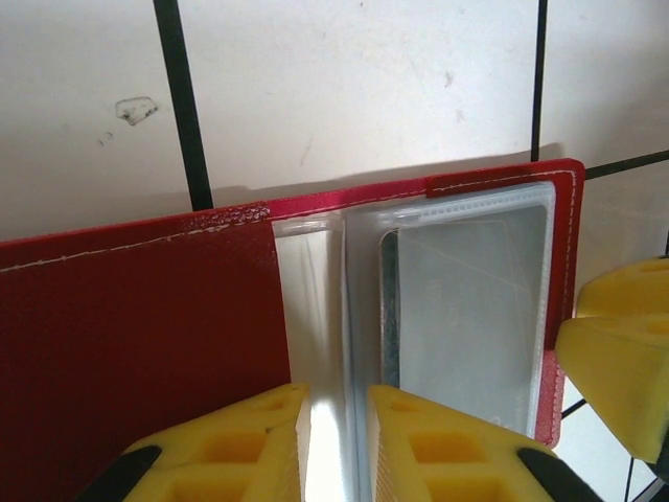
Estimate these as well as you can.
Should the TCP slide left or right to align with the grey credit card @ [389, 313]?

right

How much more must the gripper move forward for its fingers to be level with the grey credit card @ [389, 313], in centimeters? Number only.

1.4

